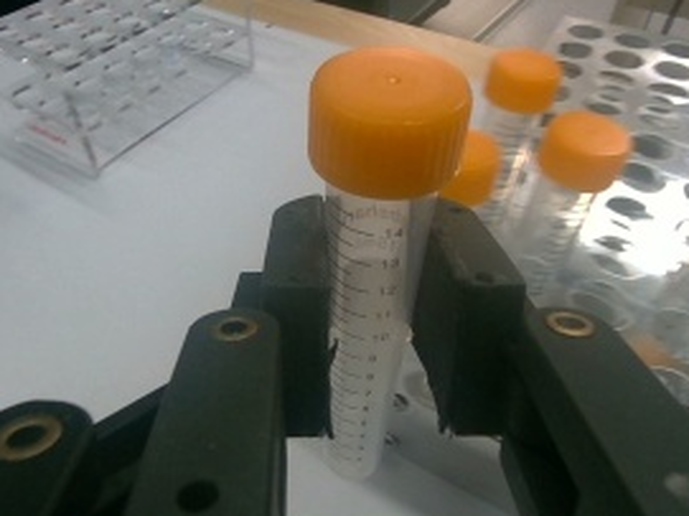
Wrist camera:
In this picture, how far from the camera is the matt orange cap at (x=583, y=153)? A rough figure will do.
Somewhere near 13 centimetres.
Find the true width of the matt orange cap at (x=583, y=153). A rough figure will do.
About 2 centimetres across.
